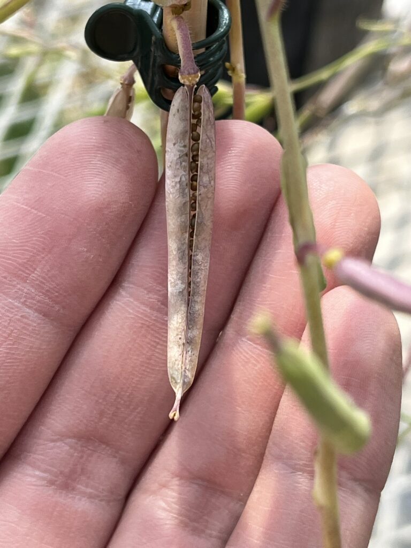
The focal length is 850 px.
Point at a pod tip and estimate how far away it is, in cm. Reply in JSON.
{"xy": [176, 405], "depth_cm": 14.1}
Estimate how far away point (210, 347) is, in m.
0.167
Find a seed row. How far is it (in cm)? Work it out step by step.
Position in the image: (193, 174)
Endpoints: (188, 297), (197, 94)
Span in the image = sqrt((197 - 188)**2 + (297 - 94)**2) = 203 px
True span ~ 3.4 cm
Depth = focal length * true span / span in the image = 850 * 3.4 / 203 = 14.2 cm
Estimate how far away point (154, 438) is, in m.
0.167
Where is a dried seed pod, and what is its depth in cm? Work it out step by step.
Position in the image: (179, 236)
Endpoints: (176, 417), (190, 91)
Span in the image = sqrt((190 - 176)**2 + (417 - 91)**2) = 326 px
True span ~ 5.4 cm
Depth = focal length * true span / span in the image = 850 * 5.4 / 326 = 14.1 cm
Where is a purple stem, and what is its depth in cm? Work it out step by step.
Position in the image: (185, 52)
Endpoints: (178, 15), (191, 84)
Span in the image = sqrt((191 - 178)**2 + (84 - 15)**2) = 70 px
True span ~ 1.1 cm
Depth = focal length * true span / span in the image = 850 * 1.1 / 70 = 13.4 cm
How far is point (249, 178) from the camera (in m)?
0.162
